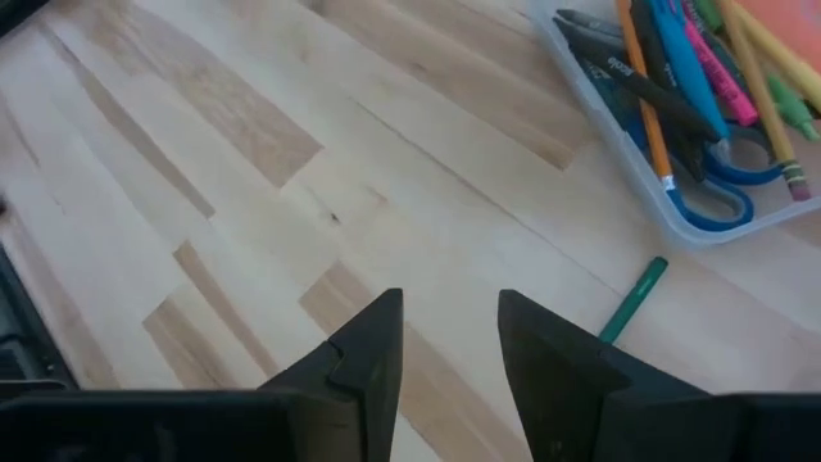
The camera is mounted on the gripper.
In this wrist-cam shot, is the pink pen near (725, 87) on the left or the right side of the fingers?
Right
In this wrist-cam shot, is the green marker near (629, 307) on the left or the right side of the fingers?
Right
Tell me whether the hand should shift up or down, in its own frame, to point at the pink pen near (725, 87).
Up
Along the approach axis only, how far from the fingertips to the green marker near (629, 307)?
4.1in
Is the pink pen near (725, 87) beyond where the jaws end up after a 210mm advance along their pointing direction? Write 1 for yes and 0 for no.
0
